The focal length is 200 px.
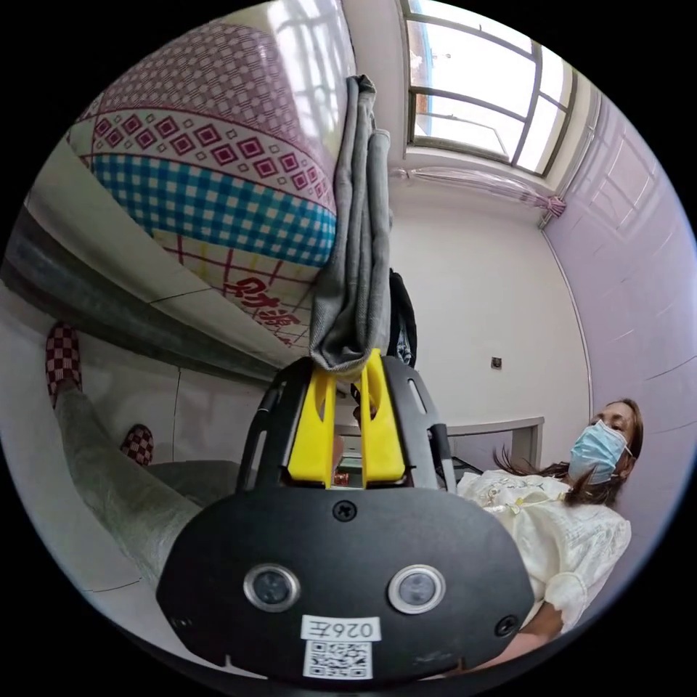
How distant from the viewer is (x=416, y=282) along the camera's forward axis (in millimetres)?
1514

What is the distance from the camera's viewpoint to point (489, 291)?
4.599ft

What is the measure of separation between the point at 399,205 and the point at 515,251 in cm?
122.7

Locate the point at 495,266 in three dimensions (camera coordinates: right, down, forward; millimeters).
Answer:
(1269, -788, 1429)

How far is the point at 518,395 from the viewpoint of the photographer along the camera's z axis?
123.5 cm

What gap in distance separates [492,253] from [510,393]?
122.7 cm

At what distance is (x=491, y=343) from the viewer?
1.334 meters

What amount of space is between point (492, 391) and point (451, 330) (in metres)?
0.551

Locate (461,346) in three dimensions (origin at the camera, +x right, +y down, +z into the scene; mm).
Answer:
(807, -66, 1370)

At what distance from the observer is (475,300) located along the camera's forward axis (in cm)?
140.8

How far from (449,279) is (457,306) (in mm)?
241

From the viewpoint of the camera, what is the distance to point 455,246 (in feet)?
4.943

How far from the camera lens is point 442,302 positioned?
145.0 centimetres

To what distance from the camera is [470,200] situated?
143.9 centimetres

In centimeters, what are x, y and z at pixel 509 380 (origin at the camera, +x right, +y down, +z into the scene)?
(119.7, 18.5, 126.7)

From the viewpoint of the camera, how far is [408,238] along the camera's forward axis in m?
1.589

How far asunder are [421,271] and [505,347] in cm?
90.2

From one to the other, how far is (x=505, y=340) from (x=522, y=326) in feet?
0.760
